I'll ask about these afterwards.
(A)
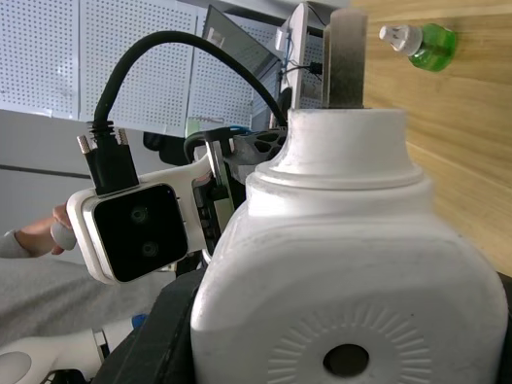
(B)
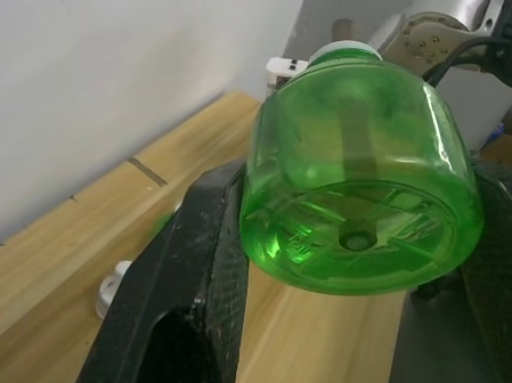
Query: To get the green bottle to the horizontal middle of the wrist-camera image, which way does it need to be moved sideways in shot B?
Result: left
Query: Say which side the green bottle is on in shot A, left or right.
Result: right
